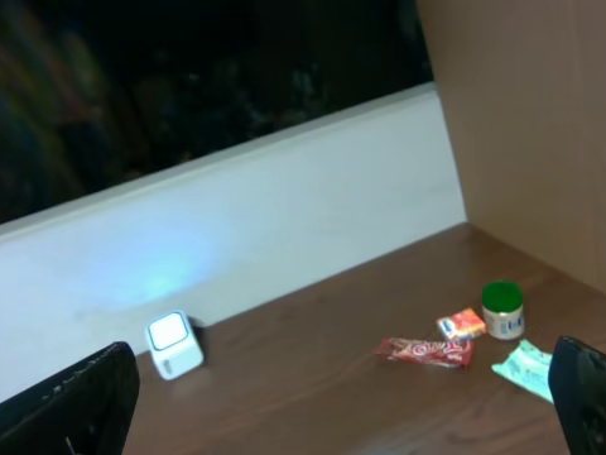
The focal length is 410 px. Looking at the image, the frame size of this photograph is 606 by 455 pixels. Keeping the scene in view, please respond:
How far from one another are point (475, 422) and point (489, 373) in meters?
0.094

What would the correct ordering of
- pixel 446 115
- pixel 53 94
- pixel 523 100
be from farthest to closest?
pixel 446 115 > pixel 53 94 > pixel 523 100

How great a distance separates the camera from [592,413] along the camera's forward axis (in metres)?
0.077

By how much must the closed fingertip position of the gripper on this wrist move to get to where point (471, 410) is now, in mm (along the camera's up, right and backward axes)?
(-236, 242, -490)

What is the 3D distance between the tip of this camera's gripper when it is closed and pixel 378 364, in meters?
0.682

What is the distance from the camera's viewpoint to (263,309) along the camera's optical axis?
1017 millimetres

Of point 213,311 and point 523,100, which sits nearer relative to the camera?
point 523,100

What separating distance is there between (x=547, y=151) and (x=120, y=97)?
0.831 m

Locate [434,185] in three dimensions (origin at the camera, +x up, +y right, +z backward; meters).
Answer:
(0.107, 0.336, -1.014)

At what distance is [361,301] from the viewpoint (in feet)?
2.991

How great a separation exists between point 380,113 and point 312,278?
0.433 meters

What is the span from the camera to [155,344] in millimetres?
889

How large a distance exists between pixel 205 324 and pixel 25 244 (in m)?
0.406

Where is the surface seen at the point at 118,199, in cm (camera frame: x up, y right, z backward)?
(5.9, -37.9, -87.7)

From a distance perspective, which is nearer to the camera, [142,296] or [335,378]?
[335,378]

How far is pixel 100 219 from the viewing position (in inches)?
34.72

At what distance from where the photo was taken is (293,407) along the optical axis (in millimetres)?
707

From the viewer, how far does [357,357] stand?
0.762m

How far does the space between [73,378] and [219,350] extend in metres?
0.892

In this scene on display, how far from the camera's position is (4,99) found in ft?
2.696

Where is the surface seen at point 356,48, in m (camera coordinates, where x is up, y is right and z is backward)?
(0.404, 0.123, -0.915)

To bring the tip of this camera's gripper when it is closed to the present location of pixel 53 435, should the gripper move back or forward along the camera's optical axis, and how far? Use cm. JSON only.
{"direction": "back", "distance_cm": 2.3}

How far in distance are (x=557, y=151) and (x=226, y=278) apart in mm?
737

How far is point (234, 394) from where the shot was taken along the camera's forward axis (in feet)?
2.575

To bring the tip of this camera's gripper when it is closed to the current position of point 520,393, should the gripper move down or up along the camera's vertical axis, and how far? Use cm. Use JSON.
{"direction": "down", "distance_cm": 21.2}

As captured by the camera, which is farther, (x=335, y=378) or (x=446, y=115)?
(x=446, y=115)

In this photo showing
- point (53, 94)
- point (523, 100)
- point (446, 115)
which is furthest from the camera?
point (446, 115)
